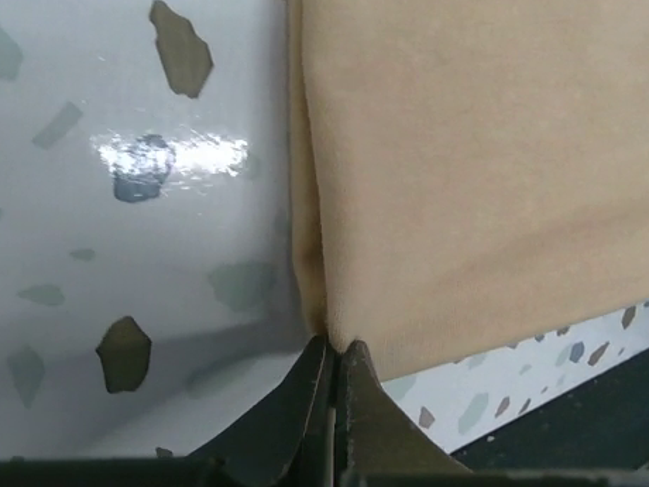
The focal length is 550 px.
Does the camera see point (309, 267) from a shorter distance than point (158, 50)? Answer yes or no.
no

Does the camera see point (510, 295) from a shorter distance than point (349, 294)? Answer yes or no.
no

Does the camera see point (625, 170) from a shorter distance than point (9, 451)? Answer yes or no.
no

